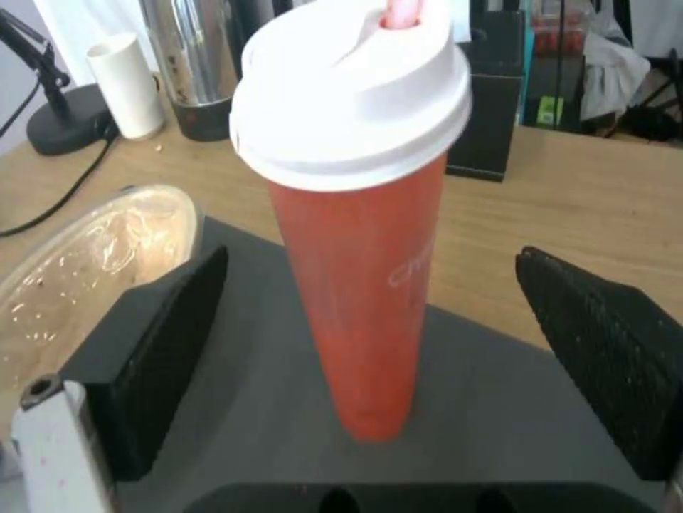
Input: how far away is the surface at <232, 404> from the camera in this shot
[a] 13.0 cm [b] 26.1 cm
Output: [b]
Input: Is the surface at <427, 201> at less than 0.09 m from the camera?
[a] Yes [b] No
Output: [b]
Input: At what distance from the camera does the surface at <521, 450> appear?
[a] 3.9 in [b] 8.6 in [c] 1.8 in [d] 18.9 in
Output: [b]
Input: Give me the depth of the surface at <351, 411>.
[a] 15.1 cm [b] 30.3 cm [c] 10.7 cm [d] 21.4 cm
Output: [d]
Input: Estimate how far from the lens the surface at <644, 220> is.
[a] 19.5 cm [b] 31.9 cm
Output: [b]
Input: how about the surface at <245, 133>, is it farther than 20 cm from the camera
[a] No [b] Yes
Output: [a]
